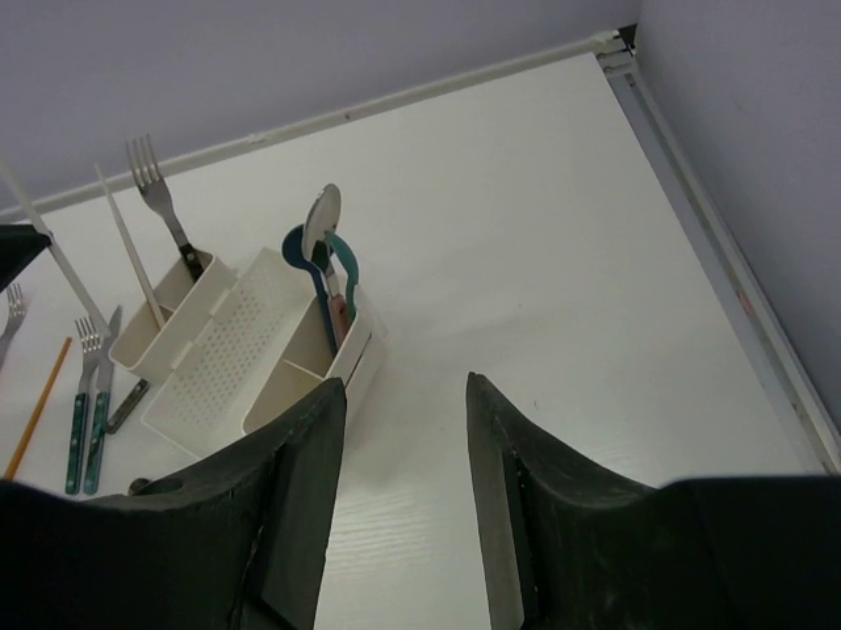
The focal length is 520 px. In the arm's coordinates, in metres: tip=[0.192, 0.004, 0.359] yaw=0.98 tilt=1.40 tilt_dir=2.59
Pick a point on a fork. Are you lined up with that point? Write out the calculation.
Fork: at (145, 167)
Spot straight below the gripper: (511, 537)
Error right in the image ~ -0.272 m
Error up in the image ~ 0.282 m
Image right, in the arm's axes = (cos(yaw), sin(yaw)) = (cos(0.98), sin(0.98)) = (0.557, 0.830)
Image up, in the arm's axes = (-sin(yaw), cos(yaw)) = (-0.830, 0.557)
Move = error right * image right + error up * image up = -0.272 * (0.557, 0.830) + 0.282 * (-0.830, 0.557) = (-0.386, -0.069) m
Goal = tip + move = (0.192, 0.004) + (-0.386, -0.069) = (-0.194, -0.065) m
Distance to move = sqrt((-0.386)**2 + (-0.069)**2) = 0.392 m
Lined up (within 0.02 m)? 0.392 >= 0.02, so no
